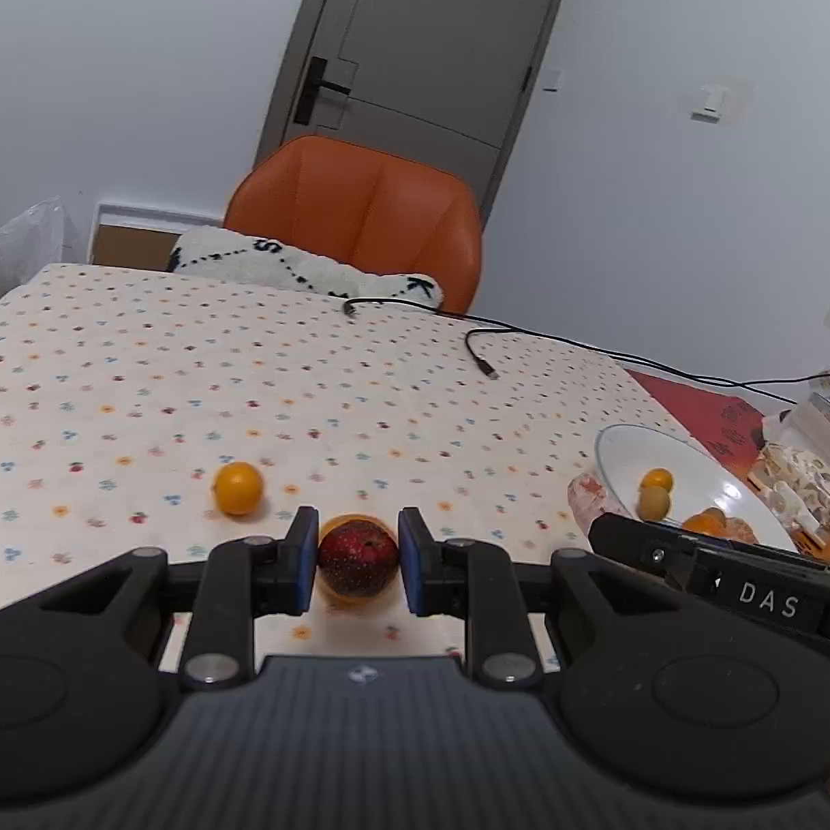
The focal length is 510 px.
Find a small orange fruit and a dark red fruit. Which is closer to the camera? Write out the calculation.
Small orange fruit: at (238, 484), depth ~ 22.4 cm
Dark red fruit: at (356, 555), depth ~ 13.7 cm
Compare the depths: 13.7 < 22.4
Closer: dark red fruit
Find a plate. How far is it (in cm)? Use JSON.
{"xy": [625, 450], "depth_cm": 35.4}
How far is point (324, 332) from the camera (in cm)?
44.7
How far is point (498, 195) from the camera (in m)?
1.741
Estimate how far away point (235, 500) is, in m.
0.223
